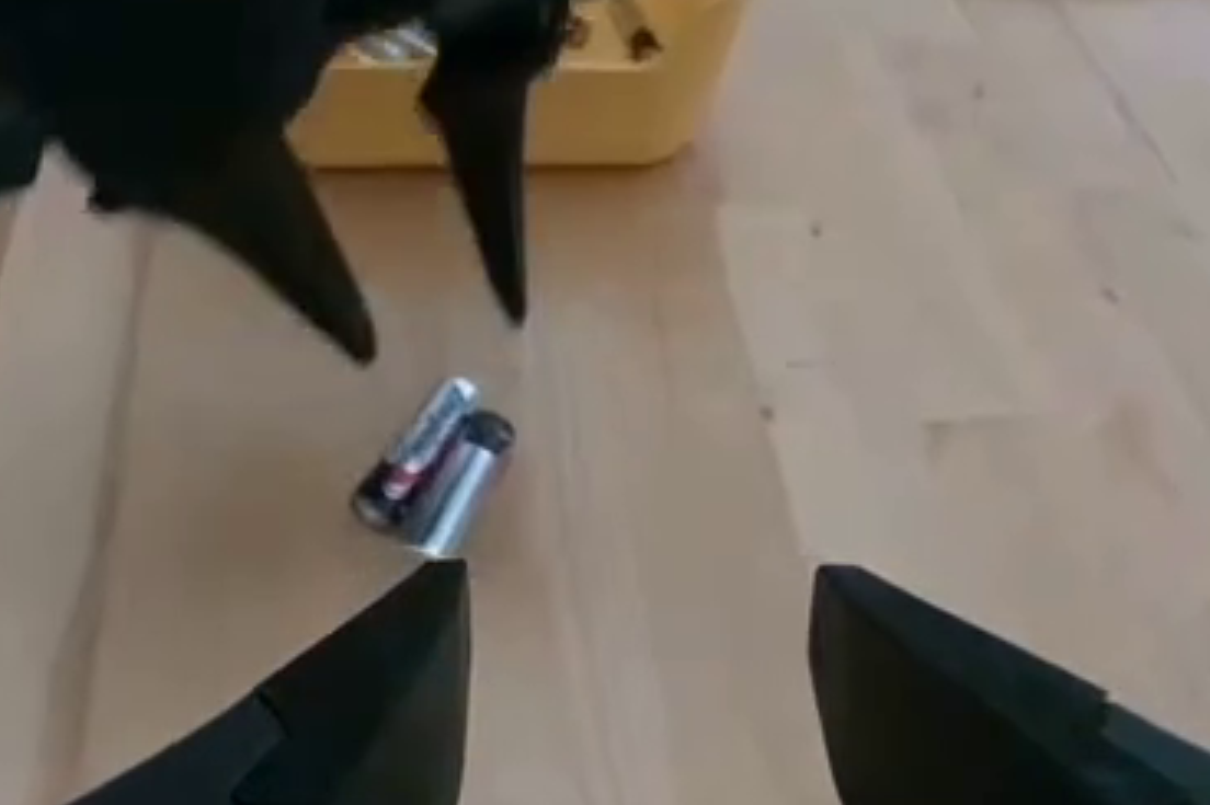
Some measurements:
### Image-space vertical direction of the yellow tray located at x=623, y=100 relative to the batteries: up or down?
up

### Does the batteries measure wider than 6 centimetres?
No.

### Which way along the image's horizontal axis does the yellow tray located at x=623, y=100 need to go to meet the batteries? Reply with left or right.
left

